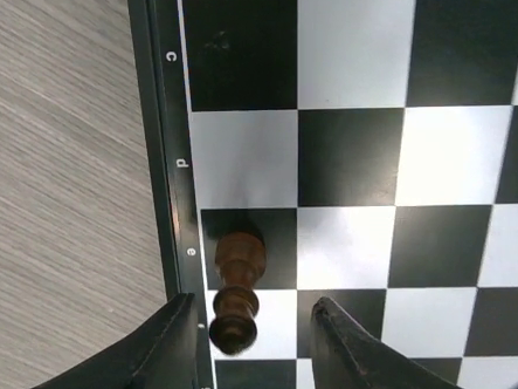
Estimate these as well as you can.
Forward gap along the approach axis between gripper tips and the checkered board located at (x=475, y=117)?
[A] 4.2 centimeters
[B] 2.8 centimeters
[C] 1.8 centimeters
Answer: A
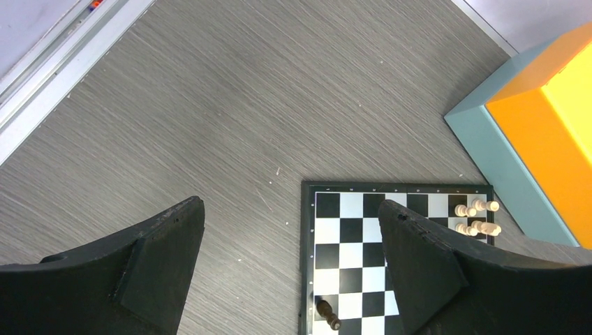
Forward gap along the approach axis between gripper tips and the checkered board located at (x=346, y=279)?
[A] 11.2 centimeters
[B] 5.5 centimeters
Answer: B
